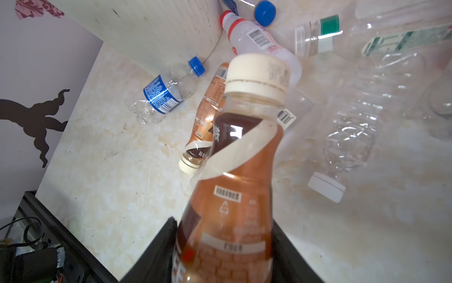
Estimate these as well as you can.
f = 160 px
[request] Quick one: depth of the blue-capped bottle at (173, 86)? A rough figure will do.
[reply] The camera is 28 centimetres from the blue-capped bottle at (173, 86).
